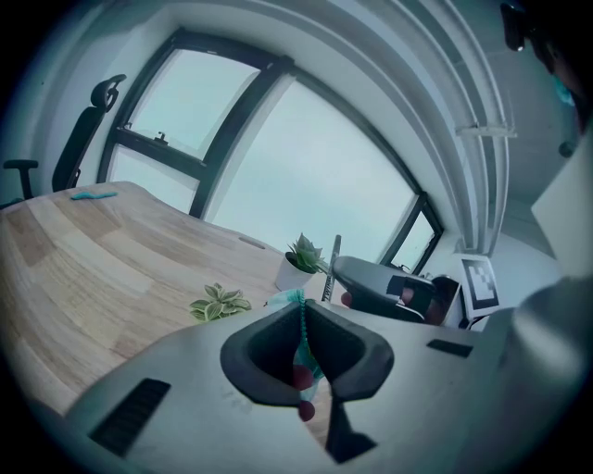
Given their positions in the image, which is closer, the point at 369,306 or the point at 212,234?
the point at 369,306

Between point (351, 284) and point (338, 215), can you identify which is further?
point (338, 215)

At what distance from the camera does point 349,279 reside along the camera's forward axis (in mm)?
133

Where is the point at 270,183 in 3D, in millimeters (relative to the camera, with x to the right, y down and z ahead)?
(-189, -335, 864)

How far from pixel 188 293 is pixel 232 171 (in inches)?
30.90

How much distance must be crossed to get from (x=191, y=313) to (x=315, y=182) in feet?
3.10

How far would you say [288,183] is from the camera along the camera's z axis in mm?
892

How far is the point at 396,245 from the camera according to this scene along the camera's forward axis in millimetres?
1276

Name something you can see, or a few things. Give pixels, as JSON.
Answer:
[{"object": "pen", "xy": [334, 255]}, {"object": "pencil pouch", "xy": [302, 356]}]

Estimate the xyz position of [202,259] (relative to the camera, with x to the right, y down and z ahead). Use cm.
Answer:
(-25.7, 6.5, 32.6)

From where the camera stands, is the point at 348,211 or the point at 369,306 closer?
the point at 369,306

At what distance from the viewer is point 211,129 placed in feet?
2.08

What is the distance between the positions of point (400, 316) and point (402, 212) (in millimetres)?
1540

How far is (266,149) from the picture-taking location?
0.78 meters

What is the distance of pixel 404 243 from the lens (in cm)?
137.4

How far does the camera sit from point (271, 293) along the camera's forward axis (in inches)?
14.35

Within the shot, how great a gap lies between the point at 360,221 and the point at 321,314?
1192 millimetres

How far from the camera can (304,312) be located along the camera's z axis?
3.81 inches
